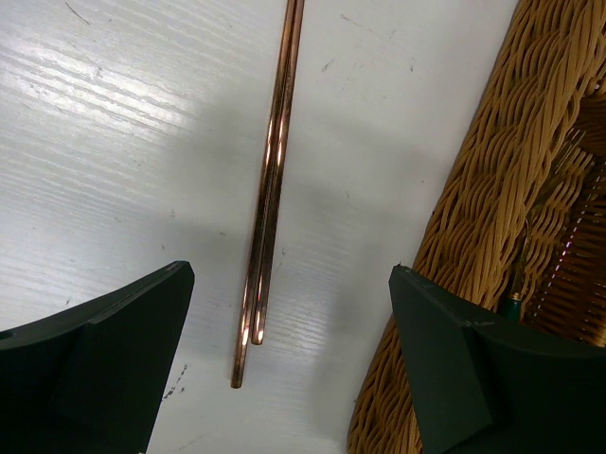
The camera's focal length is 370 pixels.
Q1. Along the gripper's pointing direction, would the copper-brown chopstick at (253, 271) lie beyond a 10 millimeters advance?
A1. Yes.

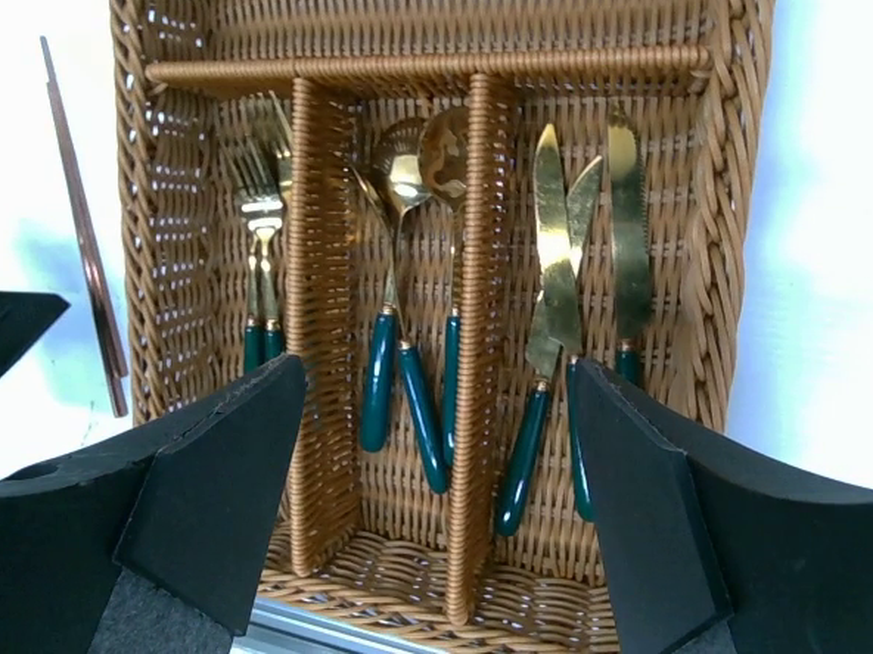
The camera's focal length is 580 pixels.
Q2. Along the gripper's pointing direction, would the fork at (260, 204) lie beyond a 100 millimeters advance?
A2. Yes.

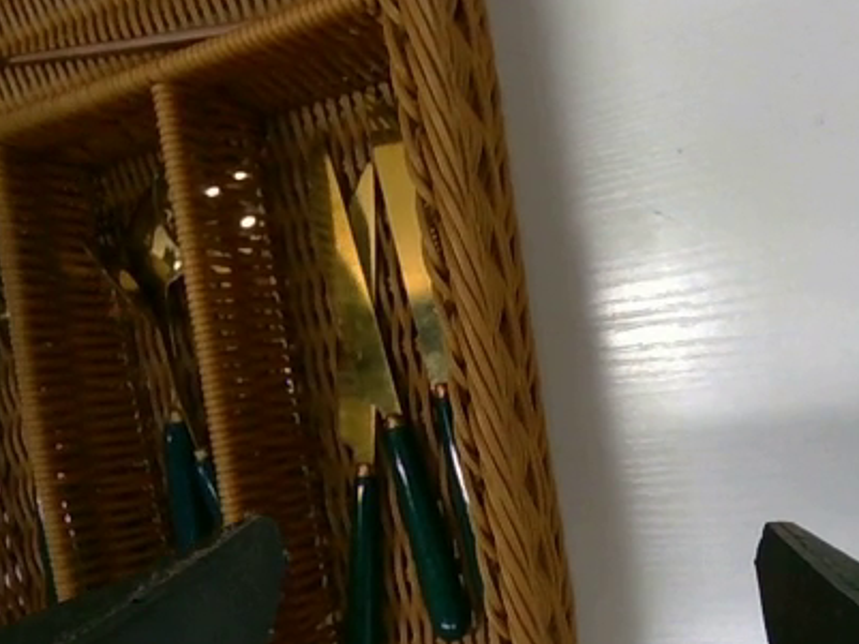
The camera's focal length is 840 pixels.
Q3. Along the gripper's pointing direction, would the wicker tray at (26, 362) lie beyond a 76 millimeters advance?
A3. Yes.

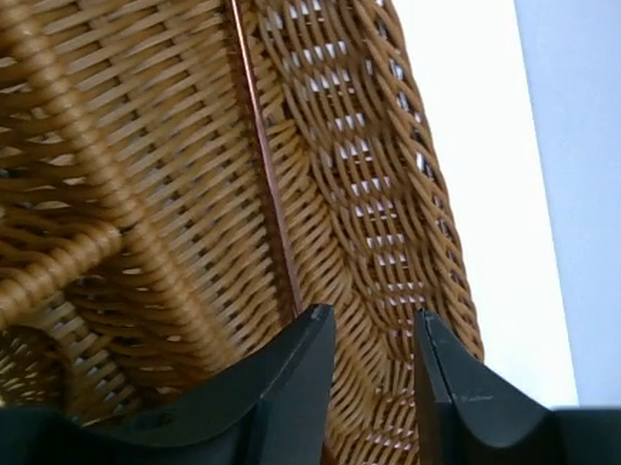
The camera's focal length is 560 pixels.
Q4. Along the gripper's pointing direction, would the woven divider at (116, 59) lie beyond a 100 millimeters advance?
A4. No.

